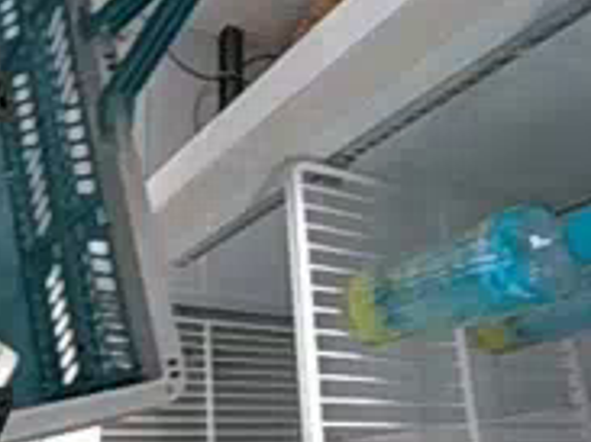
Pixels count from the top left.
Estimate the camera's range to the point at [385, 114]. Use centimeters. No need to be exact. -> 53 cm.
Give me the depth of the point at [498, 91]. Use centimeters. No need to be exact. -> I'd estimate 51 cm.
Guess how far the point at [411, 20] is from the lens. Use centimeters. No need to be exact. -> It's roughly 43 cm from the lens.
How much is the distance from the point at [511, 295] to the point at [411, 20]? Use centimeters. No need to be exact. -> I get 18 cm.
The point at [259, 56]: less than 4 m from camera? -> Yep
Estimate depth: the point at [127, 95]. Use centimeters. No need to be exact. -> Depth: 29 cm.
